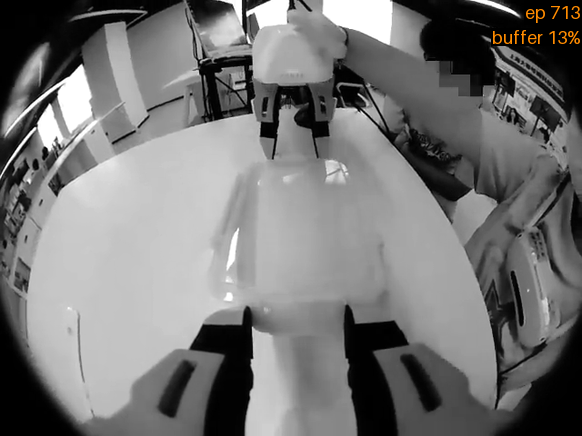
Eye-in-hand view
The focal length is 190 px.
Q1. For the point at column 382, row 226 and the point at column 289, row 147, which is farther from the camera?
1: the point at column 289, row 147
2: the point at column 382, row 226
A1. 1

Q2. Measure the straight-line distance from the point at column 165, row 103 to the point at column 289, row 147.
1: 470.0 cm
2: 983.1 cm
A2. 1

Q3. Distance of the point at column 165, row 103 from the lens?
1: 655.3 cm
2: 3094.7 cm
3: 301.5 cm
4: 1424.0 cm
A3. 3

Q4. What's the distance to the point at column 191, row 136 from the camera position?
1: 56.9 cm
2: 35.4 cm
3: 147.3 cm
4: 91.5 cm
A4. 2

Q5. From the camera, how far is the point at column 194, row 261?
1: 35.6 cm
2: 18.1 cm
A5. 2

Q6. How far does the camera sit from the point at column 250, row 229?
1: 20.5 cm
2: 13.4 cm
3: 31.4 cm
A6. 1

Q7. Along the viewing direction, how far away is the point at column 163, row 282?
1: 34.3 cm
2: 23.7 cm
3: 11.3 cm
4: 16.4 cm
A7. 4

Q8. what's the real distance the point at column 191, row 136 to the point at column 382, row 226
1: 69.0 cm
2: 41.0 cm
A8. 2

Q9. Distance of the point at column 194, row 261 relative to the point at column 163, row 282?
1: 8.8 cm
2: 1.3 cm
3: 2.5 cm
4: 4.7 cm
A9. 4

